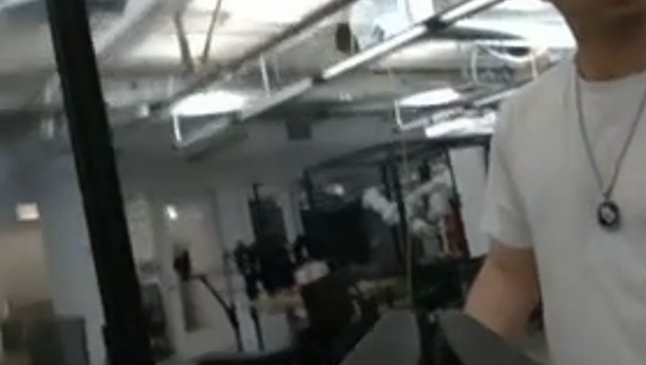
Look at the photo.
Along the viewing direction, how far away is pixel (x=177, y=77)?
492.0 centimeters
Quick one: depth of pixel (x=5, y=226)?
428.8 centimeters
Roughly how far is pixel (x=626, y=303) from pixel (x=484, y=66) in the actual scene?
459.6 centimeters
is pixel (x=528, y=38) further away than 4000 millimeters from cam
yep
